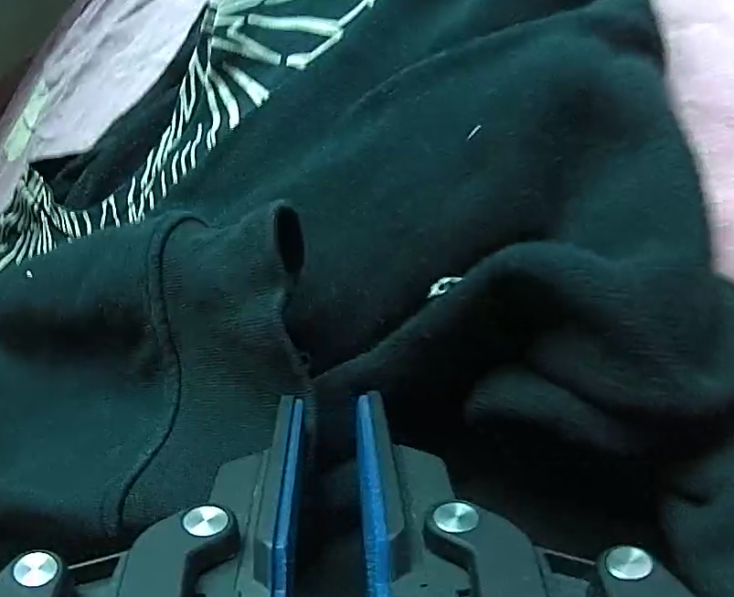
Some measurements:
Checking: how far is the spot at (319, 206) from the spot at (690, 280) (cm)? A rough figure will do. Number only. 11
depth check: the spot at (319, 206) vs the spot at (485, 242), which is farther spot at (319, 206)
Taking 13 centimeters as the threshold, is the spot at (682, 175) beyond it from the camera? (yes/no) no
